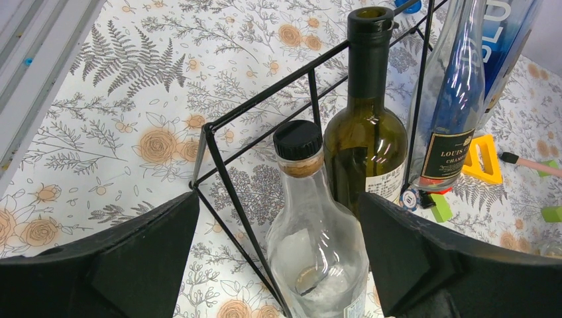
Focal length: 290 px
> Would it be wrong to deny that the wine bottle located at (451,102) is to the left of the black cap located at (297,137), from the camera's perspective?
no
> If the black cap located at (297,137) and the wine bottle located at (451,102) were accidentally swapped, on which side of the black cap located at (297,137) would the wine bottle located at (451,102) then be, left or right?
left
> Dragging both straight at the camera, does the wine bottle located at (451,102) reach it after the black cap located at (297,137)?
yes
